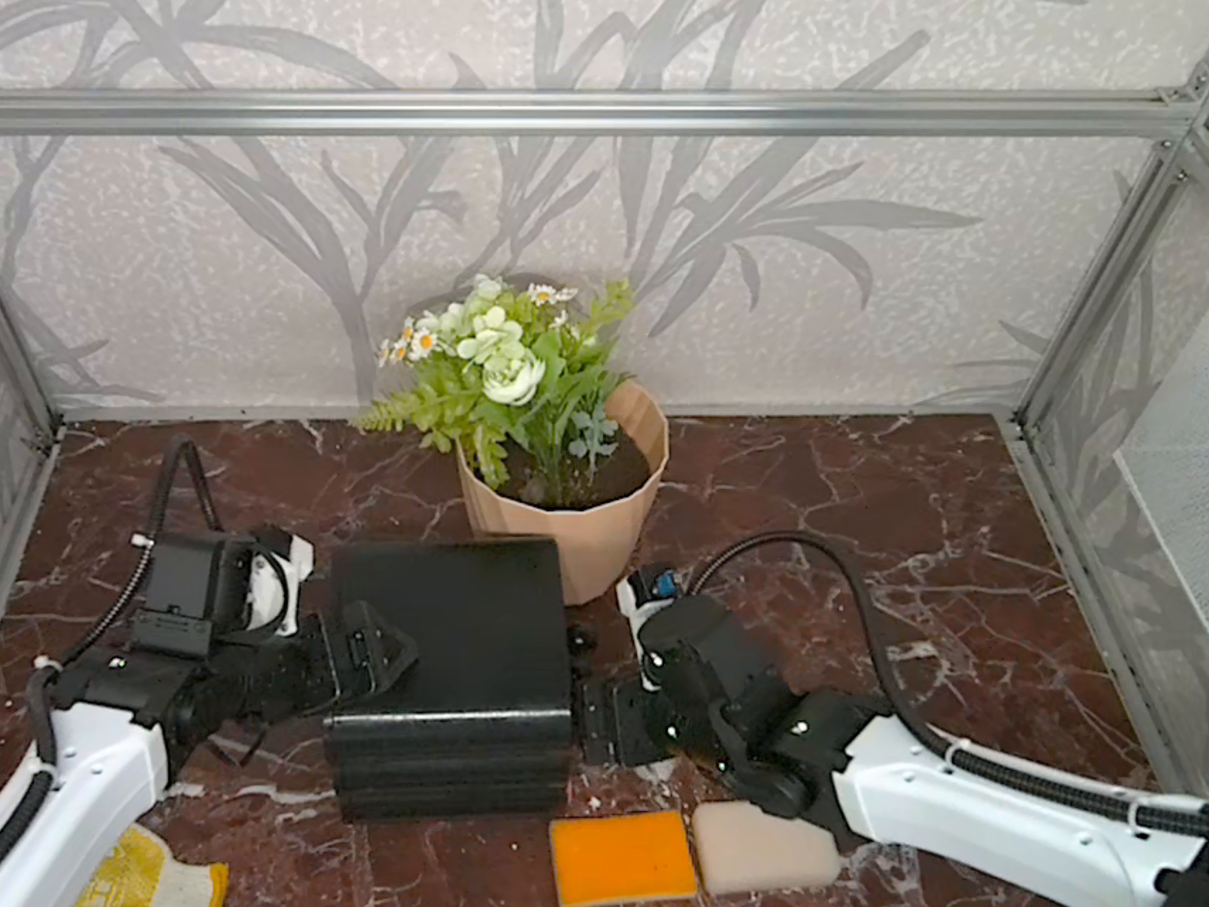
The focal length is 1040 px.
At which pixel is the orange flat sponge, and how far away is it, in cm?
(615, 859), 88.7 cm
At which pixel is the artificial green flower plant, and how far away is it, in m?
(524, 380), 0.837 m
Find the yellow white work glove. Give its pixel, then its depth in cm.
(140, 902), 86.4 cm
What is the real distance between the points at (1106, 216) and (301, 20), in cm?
82.5
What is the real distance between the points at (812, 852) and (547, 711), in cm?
29.4
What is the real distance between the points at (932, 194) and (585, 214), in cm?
35.3
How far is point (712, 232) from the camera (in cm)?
109.0
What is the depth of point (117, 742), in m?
0.551
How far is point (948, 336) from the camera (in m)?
1.206
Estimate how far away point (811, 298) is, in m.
1.160
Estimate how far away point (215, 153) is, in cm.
101.1
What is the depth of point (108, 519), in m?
1.140
